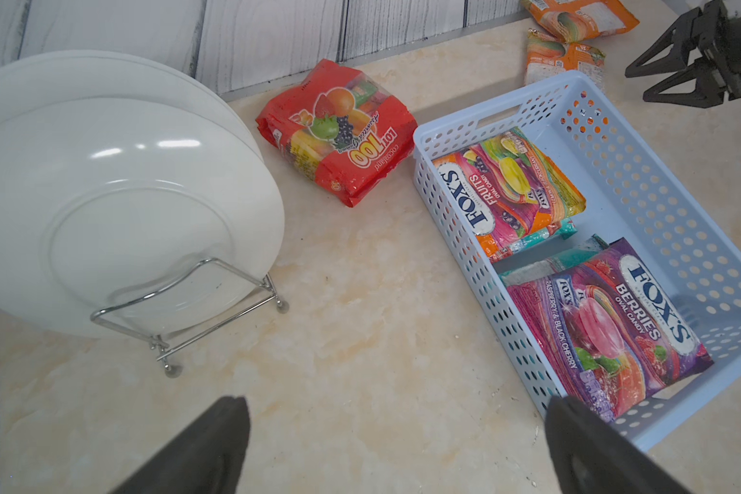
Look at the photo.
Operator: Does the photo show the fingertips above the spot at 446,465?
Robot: Yes.
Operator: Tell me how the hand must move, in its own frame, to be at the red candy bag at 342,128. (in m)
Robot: Left: 0.053 m, then up: 0.005 m, then forward: 0.330 m.
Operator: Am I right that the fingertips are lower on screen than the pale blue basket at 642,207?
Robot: Yes.
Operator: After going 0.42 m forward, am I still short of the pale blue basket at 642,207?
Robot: No.
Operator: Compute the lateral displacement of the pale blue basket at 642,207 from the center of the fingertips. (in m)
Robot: Right: 0.310 m.
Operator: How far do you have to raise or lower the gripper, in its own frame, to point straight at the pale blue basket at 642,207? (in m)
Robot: Down: 0.076 m.
